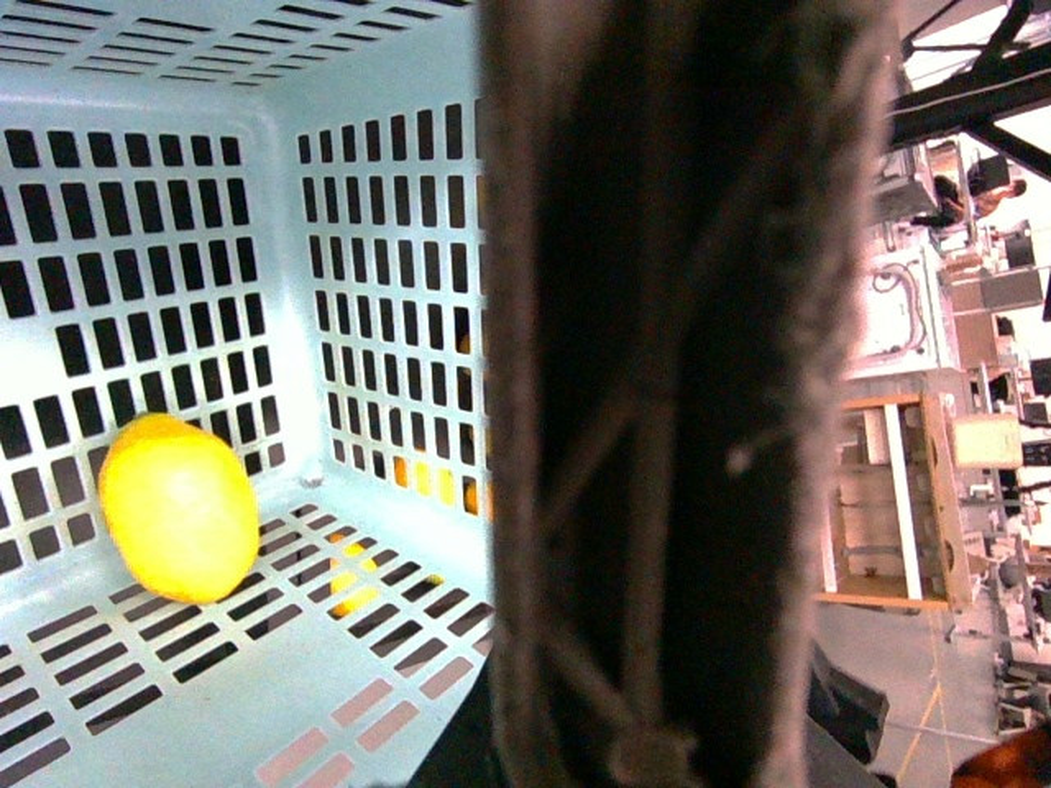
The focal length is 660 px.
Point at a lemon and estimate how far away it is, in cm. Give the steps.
Location: (178, 508)
Endpoints: (136, 421), (224, 596)
Size in pixels = sqrt((224 - 136)^2 + (596 - 421)^2) = 196 px
Real size: about 8.6 cm
Distance = focal length * real size / size in pixels = 660 * 8.6 / 196 = 29.0 cm
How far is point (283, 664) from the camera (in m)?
0.266
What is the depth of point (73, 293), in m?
0.266
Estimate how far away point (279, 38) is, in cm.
23.0
